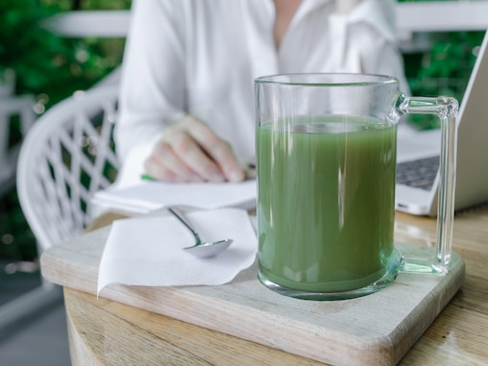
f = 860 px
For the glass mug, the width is 12.1 centimeters.
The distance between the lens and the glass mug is 46.0 centimeters.
